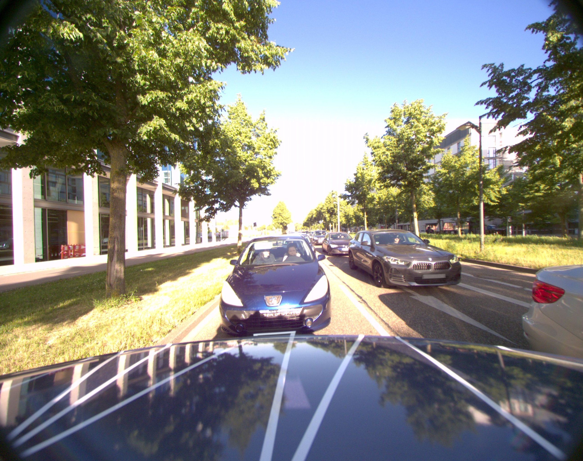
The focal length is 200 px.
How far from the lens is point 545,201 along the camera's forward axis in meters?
23.1

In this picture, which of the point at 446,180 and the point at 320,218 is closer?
the point at 446,180

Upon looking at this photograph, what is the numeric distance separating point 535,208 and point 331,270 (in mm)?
31156

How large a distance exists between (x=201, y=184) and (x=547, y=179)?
2658 cm

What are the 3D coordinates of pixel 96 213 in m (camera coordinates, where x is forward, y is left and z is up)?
(15.03, 14.42, 1.42)

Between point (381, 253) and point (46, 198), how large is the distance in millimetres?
20732

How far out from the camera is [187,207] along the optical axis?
31.7 m

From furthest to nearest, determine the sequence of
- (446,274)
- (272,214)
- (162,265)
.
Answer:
1. (272,214)
2. (162,265)
3. (446,274)

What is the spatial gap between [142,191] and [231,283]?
25.1 meters

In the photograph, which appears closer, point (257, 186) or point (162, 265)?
point (162, 265)

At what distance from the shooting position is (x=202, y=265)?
1058 centimetres

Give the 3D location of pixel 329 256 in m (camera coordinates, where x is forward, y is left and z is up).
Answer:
(12.13, -2.17, -1.41)

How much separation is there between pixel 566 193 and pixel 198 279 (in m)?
35.1

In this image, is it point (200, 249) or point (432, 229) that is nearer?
point (200, 249)

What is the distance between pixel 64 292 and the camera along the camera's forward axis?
6.13 meters

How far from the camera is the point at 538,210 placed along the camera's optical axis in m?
25.1

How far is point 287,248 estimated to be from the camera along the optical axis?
4351mm

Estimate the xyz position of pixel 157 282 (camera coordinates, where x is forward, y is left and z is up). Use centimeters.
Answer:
(705, 464, -171)

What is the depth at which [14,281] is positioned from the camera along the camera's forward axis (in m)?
7.74

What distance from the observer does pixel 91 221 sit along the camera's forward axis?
48.3 feet

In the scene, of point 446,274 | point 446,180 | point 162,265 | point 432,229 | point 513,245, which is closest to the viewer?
point 446,274

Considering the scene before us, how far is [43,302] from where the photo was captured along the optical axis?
522 cm

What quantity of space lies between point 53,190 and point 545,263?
2643 centimetres
